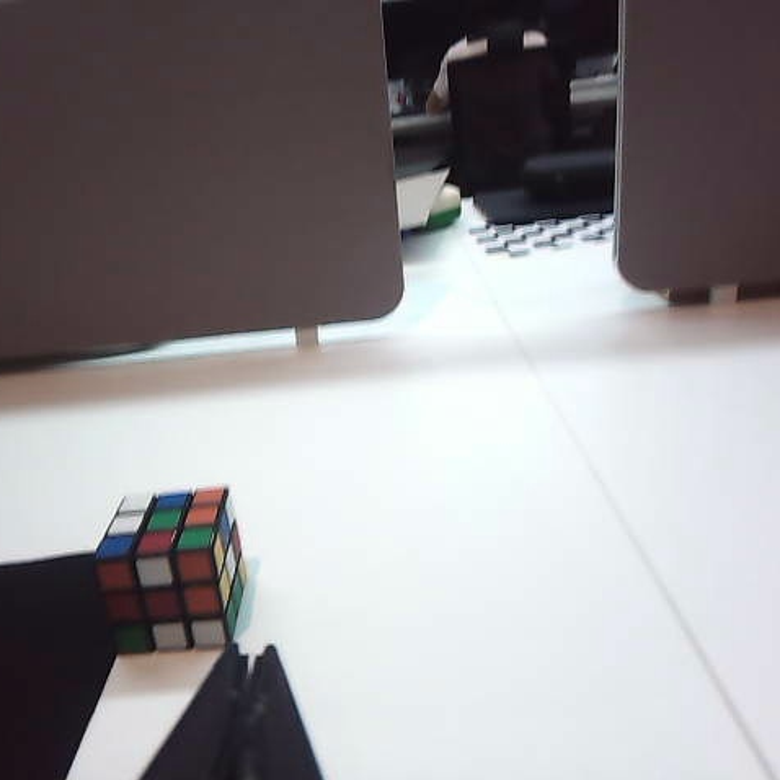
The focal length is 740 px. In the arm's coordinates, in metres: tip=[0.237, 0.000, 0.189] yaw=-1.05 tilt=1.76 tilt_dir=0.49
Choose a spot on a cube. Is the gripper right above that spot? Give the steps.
Cube: at (168, 558)
Where the gripper would land: below the image
Gap right in the image ≈ -0.079 m
Gap up in the image ≈ 0.211 m
Image right, in the arm's axes = (cos(yaw), sin(yaw)) = (cos(-1.05), sin(-1.05)) = (0.498, -0.867)
Image up, in the arm's axes = (-sin(yaw), cos(yaw)) = (0.867, 0.498)
Move = gap right × image right + gap up × image up = -0.079 × (0.498, -0.867) + 0.211 × (0.867, 0.498) = (0.144, 0.174) m
New position = tip + move = (0.237, 0.000) + (0.144, 0.174) = (0.381, 0.174) m
Distance to move = √(0.144² + 0.174²) = 0.226 m
Lined up (within 0.02 m)? 0.226 ≥ 0.02, so no
